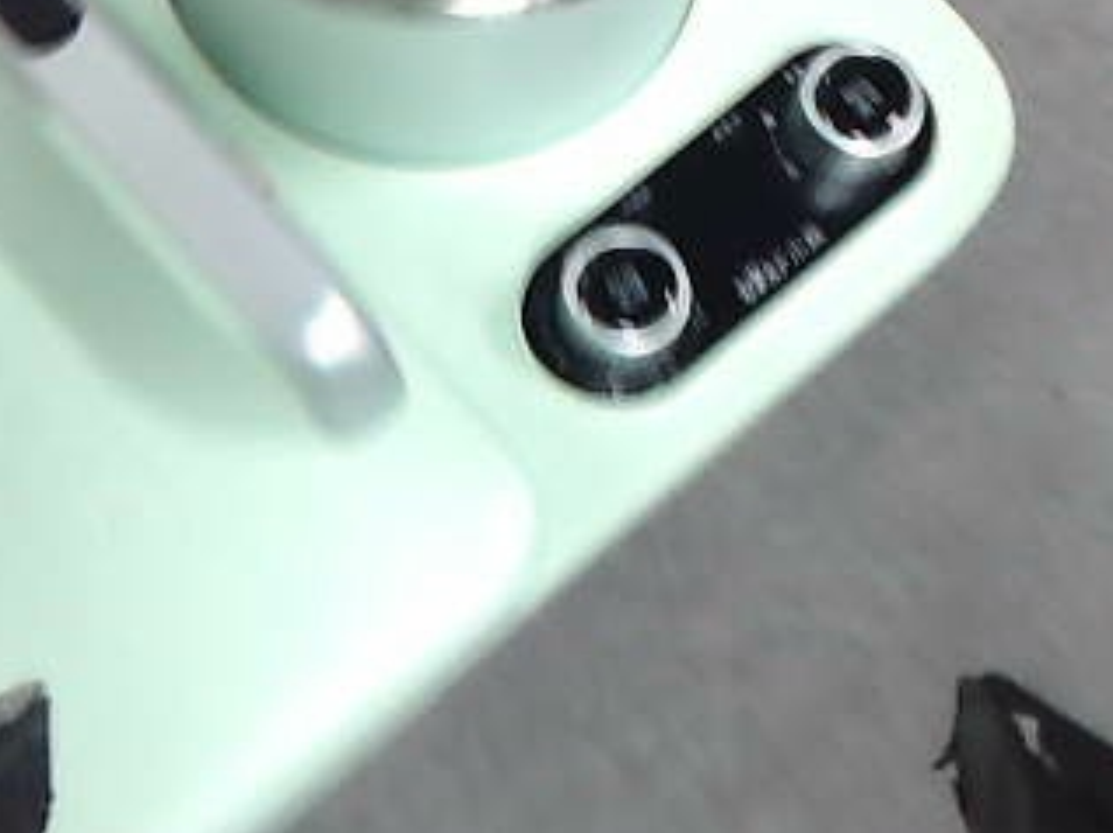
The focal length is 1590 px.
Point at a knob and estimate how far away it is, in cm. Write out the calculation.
Location: (855, 120)
Edge pixels: (788, 148), (920, 82)
Apparent span = √((920 − 788)² + (148 − 82)²) = 148 px
True span ≈ 3.8 cm
Depth = focal length × true span / apparent span = 1590 × 3.8 / 148 = 40.8 cm
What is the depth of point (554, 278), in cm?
41.9
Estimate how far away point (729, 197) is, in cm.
43.0
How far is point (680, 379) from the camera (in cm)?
41.5
